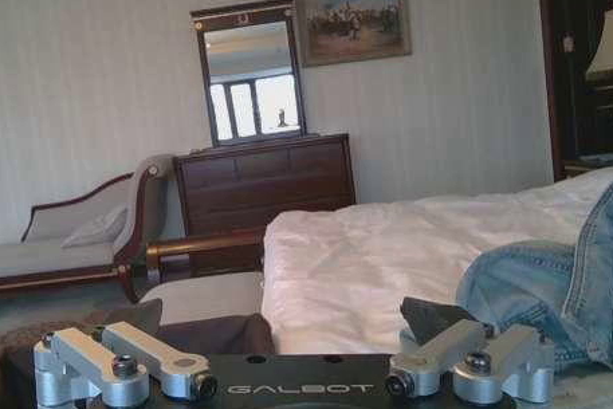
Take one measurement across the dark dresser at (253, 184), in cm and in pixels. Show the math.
True size ≈ 113.9 cm
Opposite edges: (179, 196), (350, 169)
Size in pixels = √((350 − 179)² + (196 − 169)²) = 173 px
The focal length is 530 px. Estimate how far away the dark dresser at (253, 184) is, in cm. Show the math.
Distance = focal length × true size / size in pixels = 530 × 113.9 / 173 = 348.9 cm
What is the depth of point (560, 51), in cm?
375.7
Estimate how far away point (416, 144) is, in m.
3.963
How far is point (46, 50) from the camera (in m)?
3.888
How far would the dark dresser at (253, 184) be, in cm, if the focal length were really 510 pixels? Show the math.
Distance = focal length × true size / size in pixels = 510 × 113.9 / 173 = 335.8 cm
